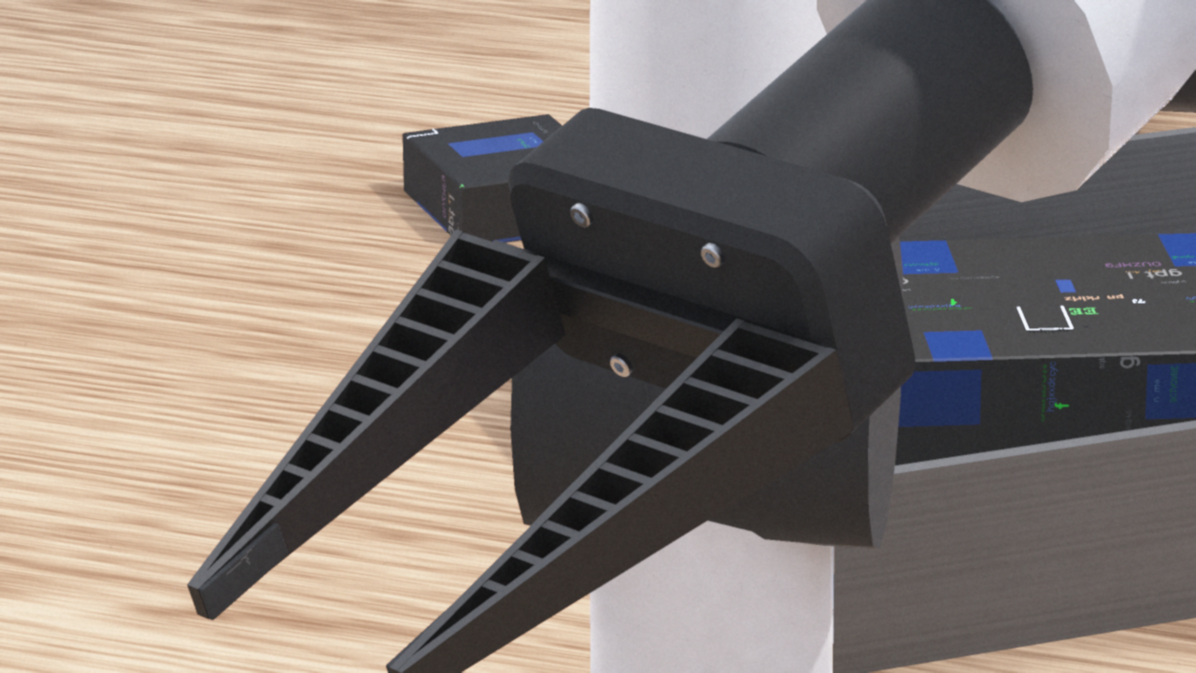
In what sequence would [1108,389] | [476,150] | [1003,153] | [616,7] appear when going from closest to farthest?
[1003,153] → [616,7] → [1108,389] → [476,150]

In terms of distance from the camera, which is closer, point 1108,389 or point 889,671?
point 889,671

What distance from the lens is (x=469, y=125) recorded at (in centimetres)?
197.2

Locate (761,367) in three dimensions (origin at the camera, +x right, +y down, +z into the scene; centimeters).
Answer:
(3.1, 0.6, 80.5)

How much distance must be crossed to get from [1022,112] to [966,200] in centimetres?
90.4

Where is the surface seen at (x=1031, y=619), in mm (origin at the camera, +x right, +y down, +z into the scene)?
(154, 101, 1514)

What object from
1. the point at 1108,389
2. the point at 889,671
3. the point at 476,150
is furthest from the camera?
the point at 476,150

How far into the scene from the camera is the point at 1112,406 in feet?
5.31

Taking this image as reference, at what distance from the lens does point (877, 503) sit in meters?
1.31

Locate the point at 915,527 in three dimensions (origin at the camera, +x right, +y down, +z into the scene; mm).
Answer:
(111, 67, 1484)

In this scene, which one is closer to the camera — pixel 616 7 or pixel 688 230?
pixel 688 230

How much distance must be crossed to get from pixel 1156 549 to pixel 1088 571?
0.089 ft

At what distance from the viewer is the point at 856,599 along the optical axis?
4.876 feet

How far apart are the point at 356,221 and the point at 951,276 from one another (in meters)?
0.36

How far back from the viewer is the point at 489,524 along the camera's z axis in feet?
5.32

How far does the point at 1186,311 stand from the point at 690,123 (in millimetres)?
439

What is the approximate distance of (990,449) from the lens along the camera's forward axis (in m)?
1.62

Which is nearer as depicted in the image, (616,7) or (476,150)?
(616,7)

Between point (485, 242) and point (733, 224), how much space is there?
64mm

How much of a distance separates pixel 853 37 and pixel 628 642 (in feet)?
1.60

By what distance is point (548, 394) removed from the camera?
1.28 m

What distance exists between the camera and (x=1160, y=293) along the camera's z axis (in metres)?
1.67

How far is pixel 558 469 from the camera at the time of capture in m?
1.29
